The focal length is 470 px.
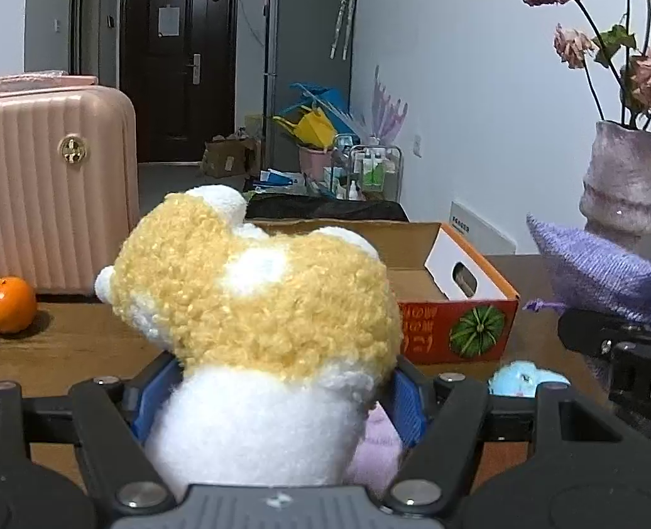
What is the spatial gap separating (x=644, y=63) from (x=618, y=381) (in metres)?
0.45

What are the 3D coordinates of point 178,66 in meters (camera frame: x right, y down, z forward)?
(-1.463, -2.001, 4.285)

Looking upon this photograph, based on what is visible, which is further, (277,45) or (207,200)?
(277,45)

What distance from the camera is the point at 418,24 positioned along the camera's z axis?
72.57 inches

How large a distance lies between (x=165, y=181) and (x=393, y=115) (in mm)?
2489

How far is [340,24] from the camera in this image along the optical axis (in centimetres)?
282.1

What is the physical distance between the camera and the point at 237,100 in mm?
4571

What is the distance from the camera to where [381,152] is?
6.889ft

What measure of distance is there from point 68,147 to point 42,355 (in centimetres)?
21.4

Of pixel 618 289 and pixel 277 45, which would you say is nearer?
pixel 618 289

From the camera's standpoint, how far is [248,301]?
121mm

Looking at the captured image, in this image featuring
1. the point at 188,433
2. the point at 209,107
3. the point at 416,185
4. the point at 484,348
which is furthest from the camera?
the point at 209,107

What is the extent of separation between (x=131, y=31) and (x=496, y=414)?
4.99 metres

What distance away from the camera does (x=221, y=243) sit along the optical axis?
0.448 ft

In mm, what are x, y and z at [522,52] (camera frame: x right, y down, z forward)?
(572, -587, 1154)

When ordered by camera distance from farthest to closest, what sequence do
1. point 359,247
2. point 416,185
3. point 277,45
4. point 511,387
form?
1. point 277,45
2. point 416,185
3. point 511,387
4. point 359,247

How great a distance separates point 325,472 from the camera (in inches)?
4.23

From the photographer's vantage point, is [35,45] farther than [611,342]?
Yes

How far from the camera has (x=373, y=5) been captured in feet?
7.87

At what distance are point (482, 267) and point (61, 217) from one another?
468mm

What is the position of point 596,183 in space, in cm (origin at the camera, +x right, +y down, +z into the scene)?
(40.5, -11.4, 60.7)

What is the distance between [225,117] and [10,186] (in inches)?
176.53

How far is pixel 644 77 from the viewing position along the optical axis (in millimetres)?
407
